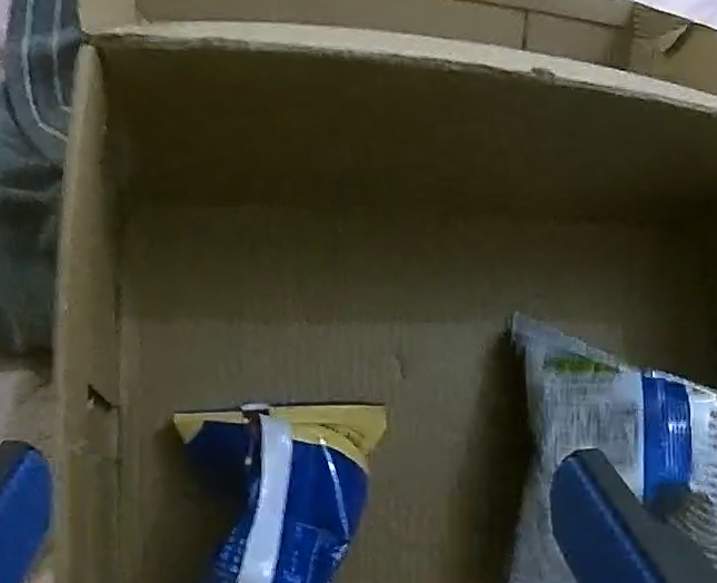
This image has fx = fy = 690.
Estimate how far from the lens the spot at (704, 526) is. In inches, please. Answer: approximately 8.1 in
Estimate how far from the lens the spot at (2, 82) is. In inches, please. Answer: approximately 12.0 in
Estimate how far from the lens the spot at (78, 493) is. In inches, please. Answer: approximately 5.5 in
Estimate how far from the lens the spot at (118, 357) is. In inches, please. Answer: approximately 8.8 in
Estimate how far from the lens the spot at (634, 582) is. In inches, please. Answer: approximately 3.2 in
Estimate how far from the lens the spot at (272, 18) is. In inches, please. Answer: approximately 12.5 in
